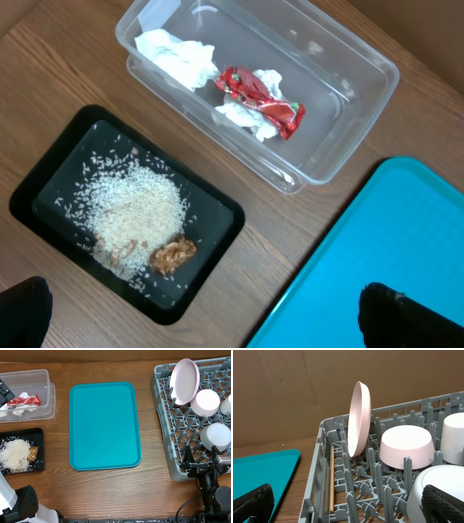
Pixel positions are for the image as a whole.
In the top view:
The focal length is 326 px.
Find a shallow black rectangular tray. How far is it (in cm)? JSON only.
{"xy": [50, 204], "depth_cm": 45.6}
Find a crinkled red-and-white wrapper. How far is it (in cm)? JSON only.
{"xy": [261, 97], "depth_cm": 43.7}
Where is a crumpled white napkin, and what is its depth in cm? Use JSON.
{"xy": [176, 55], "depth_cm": 45.4}
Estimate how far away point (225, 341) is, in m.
0.44
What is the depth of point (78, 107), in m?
0.47
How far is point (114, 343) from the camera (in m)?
0.44
